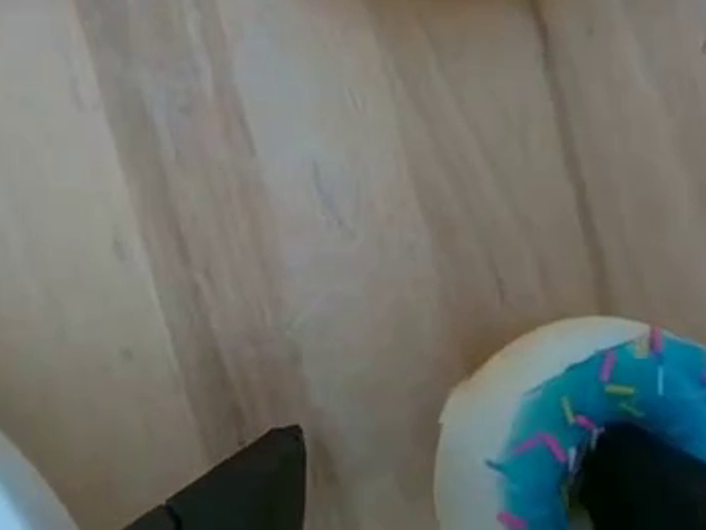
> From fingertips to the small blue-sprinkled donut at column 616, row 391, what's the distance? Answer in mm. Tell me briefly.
Roughly 30 mm.
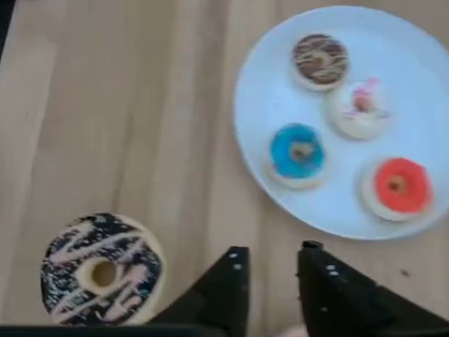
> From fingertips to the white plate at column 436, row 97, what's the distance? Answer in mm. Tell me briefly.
Roughly 244 mm.
